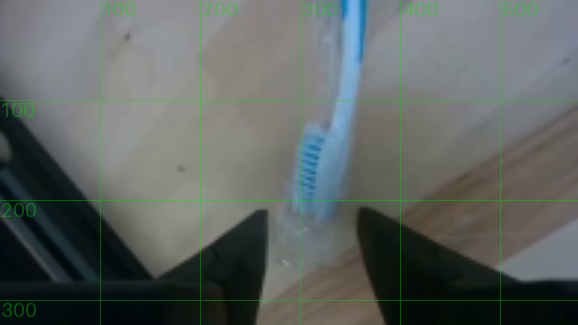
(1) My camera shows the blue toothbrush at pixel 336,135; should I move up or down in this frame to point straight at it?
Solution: up
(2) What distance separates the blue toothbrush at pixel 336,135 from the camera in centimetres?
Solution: 10.2
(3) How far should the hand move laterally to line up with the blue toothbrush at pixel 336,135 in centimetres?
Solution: 0.6 right
